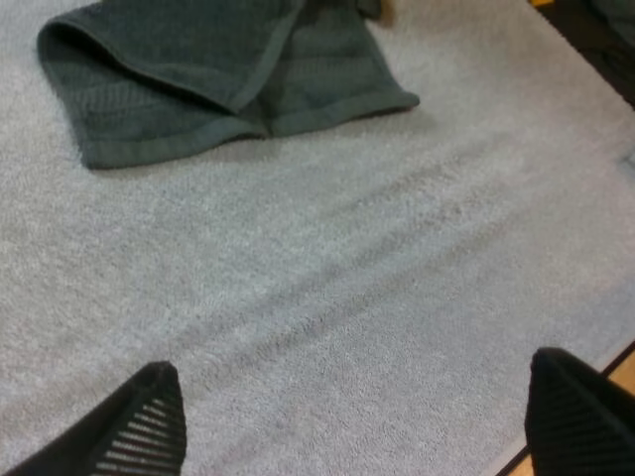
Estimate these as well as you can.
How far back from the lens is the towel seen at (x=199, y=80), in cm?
44.7
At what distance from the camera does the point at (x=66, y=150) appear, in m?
0.396
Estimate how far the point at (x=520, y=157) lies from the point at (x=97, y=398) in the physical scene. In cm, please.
39.2
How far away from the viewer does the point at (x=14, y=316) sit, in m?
0.334
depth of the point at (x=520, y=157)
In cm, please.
53.4
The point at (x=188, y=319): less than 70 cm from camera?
Yes
